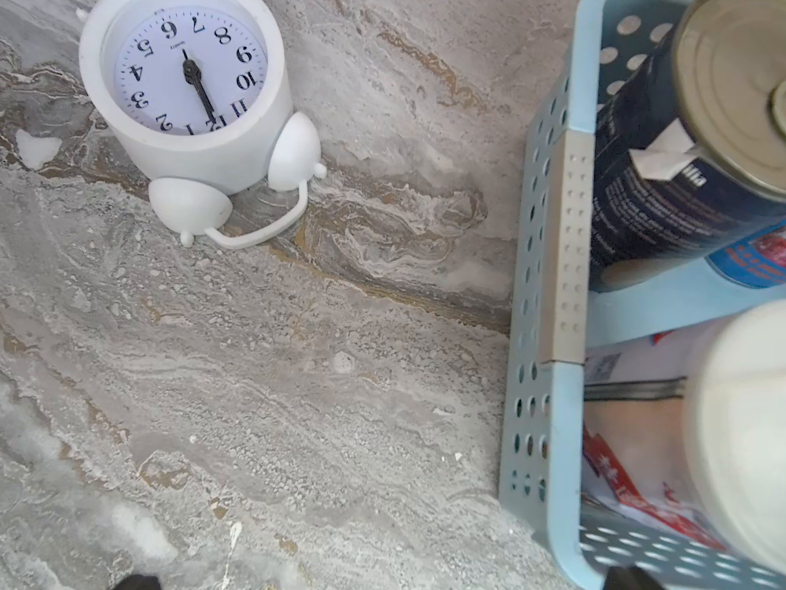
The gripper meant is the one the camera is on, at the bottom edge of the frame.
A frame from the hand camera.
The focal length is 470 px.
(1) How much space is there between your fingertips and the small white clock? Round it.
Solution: about 21 centimetres
